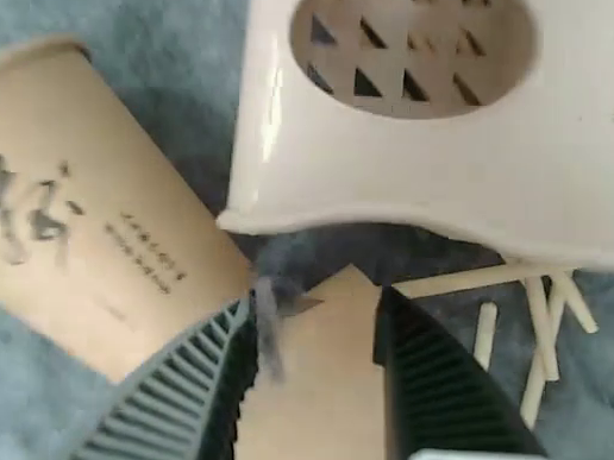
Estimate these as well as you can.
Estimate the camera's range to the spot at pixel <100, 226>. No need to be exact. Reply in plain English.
From the lens, the spot at pixel <100, 226> is about 5 in away.

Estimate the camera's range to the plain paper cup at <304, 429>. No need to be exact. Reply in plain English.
From the lens, the plain paper cup at <304, 429> is about 6 in away.

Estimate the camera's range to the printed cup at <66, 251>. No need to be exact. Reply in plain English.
From the lens, the printed cup at <66, 251> is about 5 in away.

